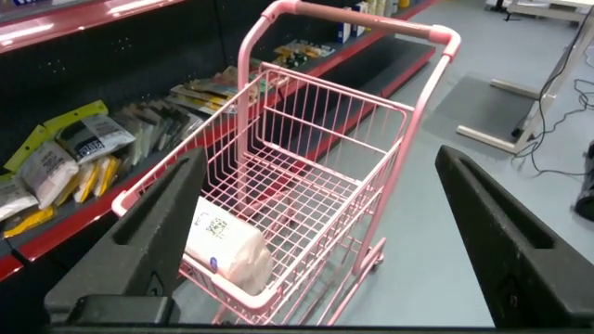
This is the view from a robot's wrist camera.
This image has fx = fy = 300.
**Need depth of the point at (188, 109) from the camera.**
~103.8 cm

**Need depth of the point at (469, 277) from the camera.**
~114.6 cm

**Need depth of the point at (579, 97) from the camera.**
~202.3 cm

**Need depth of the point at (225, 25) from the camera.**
~117.0 cm

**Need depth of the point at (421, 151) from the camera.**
~165.5 cm

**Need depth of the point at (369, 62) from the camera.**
~199.7 cm

